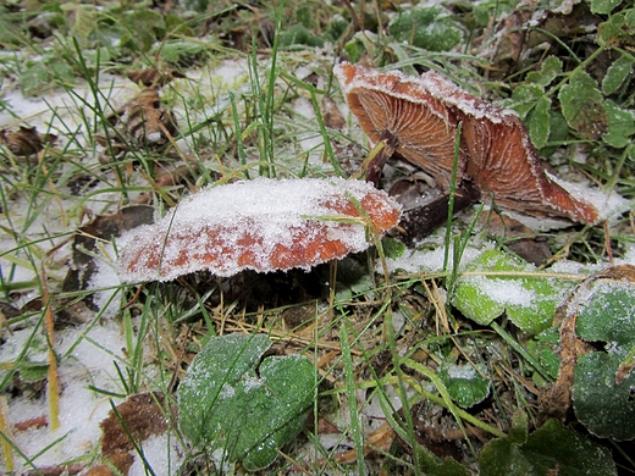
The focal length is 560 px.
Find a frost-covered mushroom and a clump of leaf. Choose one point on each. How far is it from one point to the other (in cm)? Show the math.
Frost-covered mushroom: at (260, 227), depth ≈ 13.4 cm
Clump of leaf: at (244, 399), depth ≈ 13.7 cm
Difference across the image ≈ 4.2 cm
Depth difference = 13.7 - 13.4 = 0.3 cm
Straight-line distance = √(difference across the image² + depth difference²) = √(4.2² + 0.3²) = 4.2 cm
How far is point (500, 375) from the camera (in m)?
0.154
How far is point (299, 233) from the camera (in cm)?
13.3
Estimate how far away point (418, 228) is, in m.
0.182
